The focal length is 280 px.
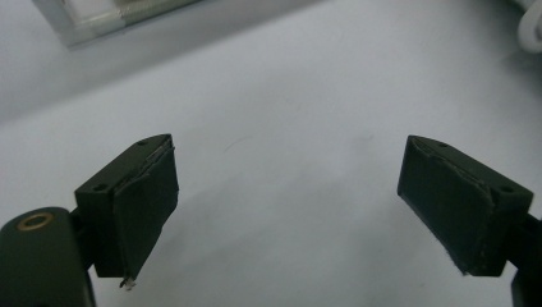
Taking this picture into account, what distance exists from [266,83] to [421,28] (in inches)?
4.31

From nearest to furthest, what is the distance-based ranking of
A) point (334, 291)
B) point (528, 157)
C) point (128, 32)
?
point (334, 291) → point (528, 157) → point (128, 32)

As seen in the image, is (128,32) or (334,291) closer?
(334,291)

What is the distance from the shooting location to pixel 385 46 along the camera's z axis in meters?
0.17

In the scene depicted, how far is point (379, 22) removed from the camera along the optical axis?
0.582ft

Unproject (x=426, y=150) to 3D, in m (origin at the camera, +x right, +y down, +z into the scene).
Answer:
(0.043, -0.001, 0.077)

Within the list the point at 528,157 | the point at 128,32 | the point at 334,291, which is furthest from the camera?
the point at 128,32

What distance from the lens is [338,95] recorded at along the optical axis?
0.489 feet

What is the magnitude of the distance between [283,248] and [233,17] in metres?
0.14

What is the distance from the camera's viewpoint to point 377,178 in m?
0.13

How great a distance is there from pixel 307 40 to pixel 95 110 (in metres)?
0.12

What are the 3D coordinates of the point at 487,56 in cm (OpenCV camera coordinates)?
(13.0, -5.8, 16.6)

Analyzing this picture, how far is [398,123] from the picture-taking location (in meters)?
0.14

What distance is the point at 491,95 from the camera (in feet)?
0.50

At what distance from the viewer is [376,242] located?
0.375ft

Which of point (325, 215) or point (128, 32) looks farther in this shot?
point (128, 32)

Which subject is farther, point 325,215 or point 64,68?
point 64,68

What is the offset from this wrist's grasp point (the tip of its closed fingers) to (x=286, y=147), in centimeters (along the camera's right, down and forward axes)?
(-0.2, -0.5, 2.2)

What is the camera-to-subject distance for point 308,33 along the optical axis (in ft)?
0.56

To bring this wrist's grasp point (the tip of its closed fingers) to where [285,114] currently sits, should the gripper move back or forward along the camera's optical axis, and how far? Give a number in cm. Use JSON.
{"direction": "forward", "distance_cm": 3.1}

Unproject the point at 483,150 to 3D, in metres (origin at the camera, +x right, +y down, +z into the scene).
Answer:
(0.105, -0.002, 0.136)

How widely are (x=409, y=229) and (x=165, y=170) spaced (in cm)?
10.0

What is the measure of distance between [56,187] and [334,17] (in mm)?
179

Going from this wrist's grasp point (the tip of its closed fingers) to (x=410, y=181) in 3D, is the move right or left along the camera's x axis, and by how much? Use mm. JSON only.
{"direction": "right", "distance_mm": 33}

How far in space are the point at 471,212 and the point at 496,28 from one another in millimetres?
179

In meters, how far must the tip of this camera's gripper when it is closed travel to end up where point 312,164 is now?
0.02

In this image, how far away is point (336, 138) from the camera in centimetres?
13.7
